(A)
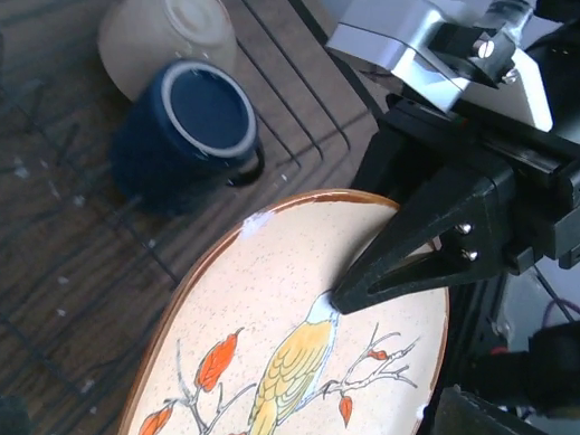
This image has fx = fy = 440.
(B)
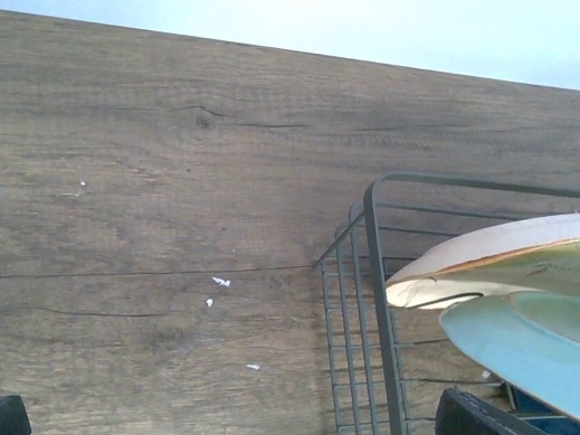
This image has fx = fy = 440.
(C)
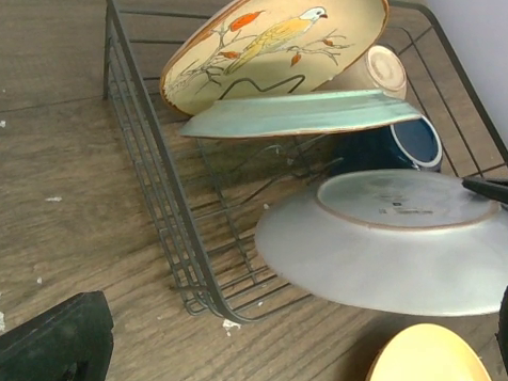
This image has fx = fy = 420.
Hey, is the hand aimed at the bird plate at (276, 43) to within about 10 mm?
no
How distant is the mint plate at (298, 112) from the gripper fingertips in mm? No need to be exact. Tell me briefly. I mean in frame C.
189 mm from the fingertips.
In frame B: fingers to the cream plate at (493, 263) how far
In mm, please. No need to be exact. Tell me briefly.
Close to 229 mm.
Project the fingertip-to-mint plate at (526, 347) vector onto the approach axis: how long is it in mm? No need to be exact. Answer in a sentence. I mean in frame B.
The mint plate at (526, 347) is 129 mm ahead.
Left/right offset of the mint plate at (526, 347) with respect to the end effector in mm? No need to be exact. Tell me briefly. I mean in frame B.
167 mm to the right, roughly.
